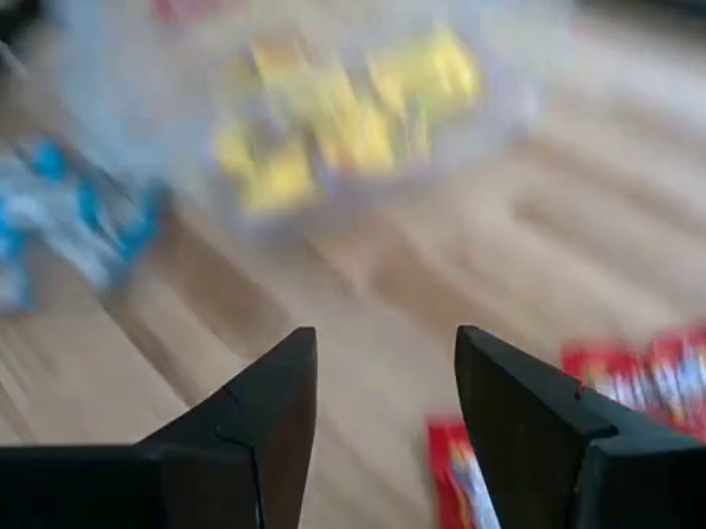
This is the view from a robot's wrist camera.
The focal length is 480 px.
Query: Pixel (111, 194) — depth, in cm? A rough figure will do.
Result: Roughly 38cm
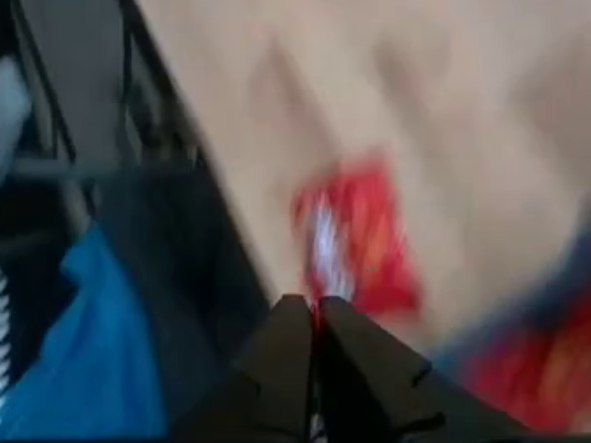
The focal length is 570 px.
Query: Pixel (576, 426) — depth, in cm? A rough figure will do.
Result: Roughly 23cm
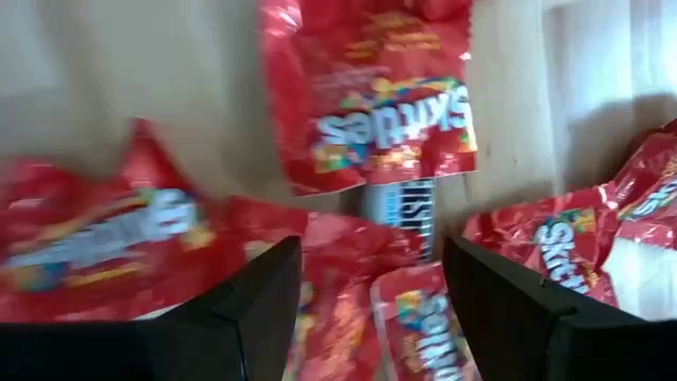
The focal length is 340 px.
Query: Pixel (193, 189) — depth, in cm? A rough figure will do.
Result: Roughly 11cm
